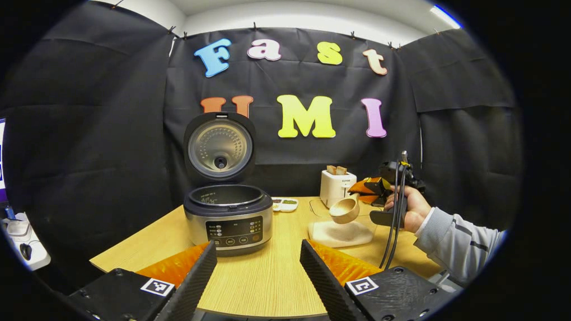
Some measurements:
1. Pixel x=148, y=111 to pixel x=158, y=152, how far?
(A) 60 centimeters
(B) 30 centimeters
(B) 30 centimeters
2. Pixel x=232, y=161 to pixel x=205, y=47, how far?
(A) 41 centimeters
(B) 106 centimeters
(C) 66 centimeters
(B) 106 centimeters
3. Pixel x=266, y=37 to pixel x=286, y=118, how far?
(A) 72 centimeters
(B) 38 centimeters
(A) 72 centimeters
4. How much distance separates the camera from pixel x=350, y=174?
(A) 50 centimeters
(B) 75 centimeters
(B) 75 centimeters
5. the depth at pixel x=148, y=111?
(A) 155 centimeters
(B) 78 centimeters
(B) 78 centimeters
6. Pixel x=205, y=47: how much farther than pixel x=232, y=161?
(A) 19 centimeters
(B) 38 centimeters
(B) 38 centimeters
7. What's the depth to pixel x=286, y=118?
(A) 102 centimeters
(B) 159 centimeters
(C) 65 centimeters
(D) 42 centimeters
(A) 102 centimeters
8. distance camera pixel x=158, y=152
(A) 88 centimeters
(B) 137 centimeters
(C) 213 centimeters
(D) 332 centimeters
(A) 88 centimeters
